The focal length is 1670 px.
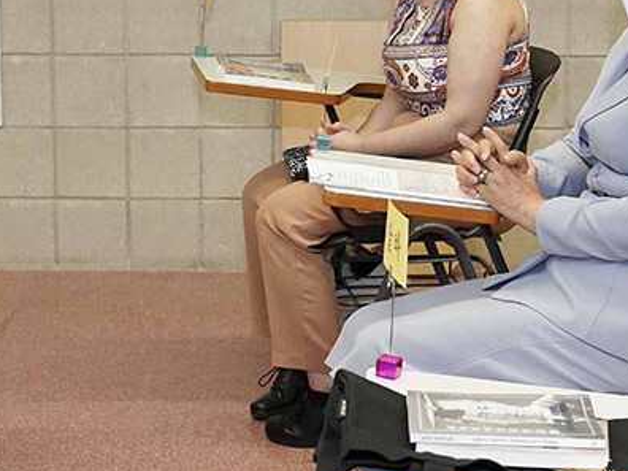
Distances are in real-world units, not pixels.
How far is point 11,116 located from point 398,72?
1602mm

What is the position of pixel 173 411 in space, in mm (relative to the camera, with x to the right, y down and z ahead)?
(-321, 404, 3838)

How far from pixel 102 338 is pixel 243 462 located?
3.31 feet

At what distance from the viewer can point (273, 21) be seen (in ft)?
16.2

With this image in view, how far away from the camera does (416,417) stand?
1.85 m

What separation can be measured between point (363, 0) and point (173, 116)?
2.19 ft

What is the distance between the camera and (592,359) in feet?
8.60

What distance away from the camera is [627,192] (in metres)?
2.72

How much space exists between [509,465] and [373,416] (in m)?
0.18

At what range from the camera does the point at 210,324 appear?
14.9 ft

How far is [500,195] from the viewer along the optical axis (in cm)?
281

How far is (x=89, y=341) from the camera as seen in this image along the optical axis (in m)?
4.39

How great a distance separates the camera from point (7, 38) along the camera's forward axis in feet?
16.3

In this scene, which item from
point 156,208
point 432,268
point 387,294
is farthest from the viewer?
point 156,208

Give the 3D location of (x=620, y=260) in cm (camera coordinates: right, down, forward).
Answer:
(49, 4, 263)

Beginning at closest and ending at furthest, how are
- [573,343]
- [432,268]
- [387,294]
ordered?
1. [573,343]
2. [387,294]
3. [432,268]

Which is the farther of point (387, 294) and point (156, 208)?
point (156, 208)

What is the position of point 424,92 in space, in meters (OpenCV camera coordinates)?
(0.25, -0.33, 3.83)

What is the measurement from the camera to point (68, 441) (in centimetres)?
365

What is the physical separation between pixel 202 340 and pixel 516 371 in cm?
188

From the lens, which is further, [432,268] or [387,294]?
[432,268]

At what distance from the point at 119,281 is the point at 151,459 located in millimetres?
1525
